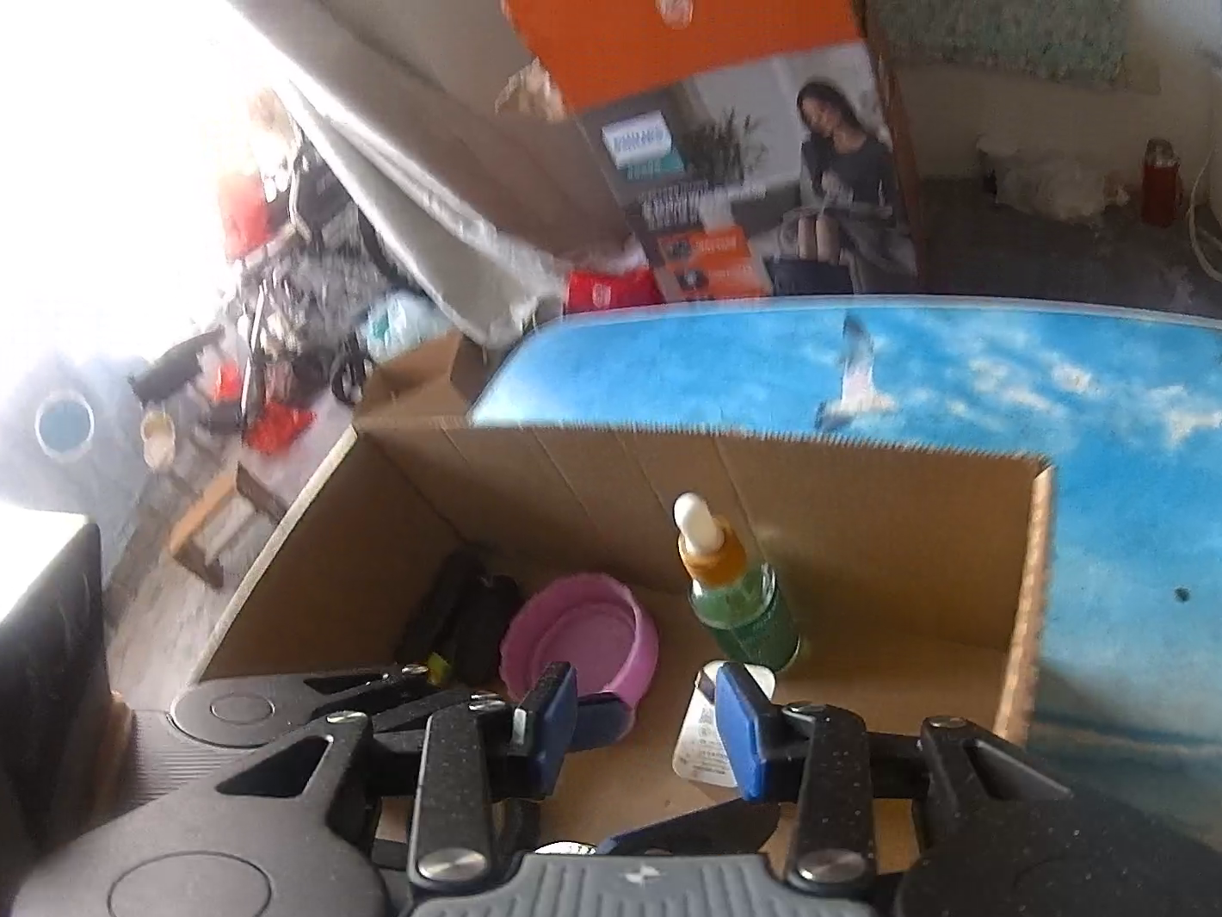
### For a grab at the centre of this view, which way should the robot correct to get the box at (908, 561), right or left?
Right.

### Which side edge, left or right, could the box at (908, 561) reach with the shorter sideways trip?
Right.

